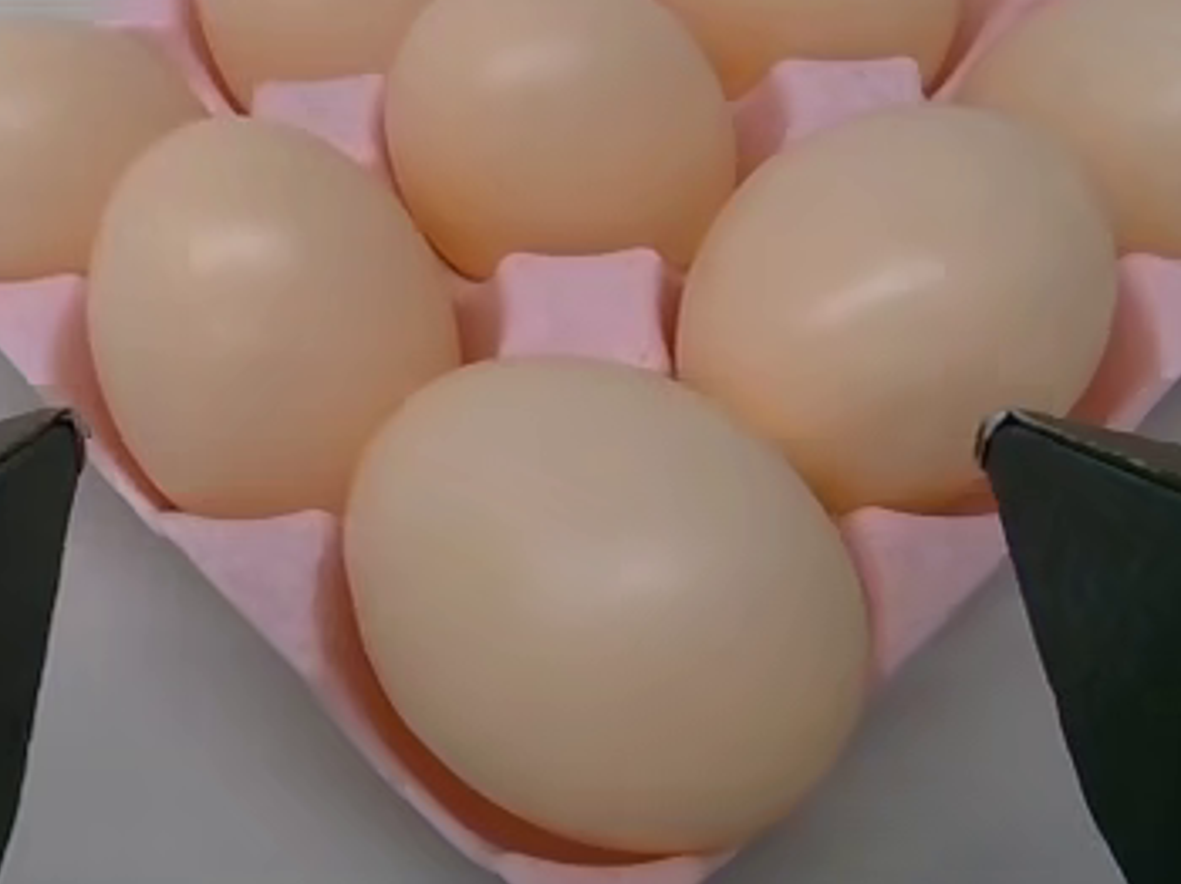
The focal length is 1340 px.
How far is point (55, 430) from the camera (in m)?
0.10
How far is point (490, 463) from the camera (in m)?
0.11
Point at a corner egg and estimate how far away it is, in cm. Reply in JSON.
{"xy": [598, 598], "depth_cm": 10.1}
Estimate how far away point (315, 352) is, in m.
0.13
